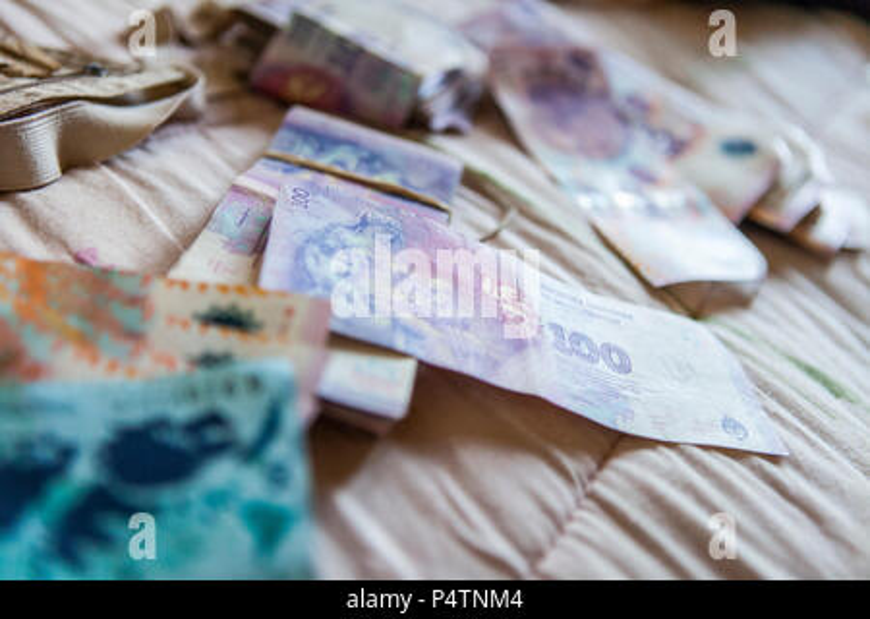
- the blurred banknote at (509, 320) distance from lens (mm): 221
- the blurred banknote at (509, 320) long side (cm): 14.2
